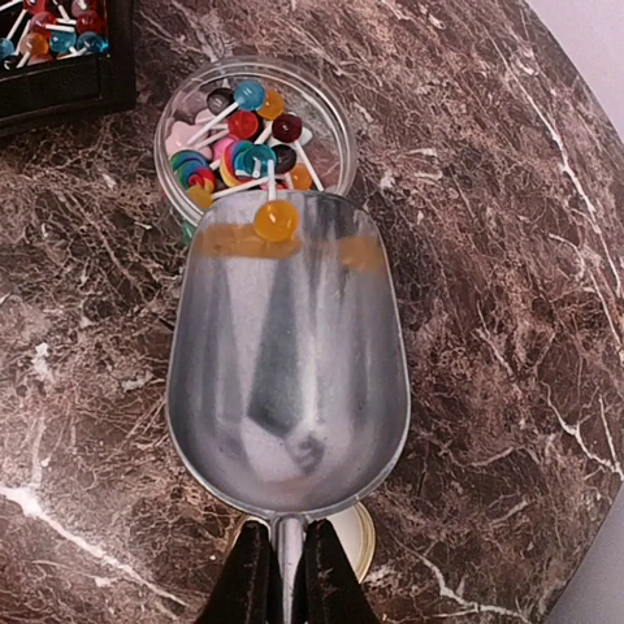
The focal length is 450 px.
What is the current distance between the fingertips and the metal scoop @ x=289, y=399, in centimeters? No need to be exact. About 3 centimeters straight-line.
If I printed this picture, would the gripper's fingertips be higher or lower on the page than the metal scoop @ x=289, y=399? In the picture, the gripper's fingertips appear lower than the metal scoop @ x=289, y=399.
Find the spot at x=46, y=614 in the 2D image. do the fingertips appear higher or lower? In the 2D image, the fingertips appear higher than the spot at x=46, y=614.
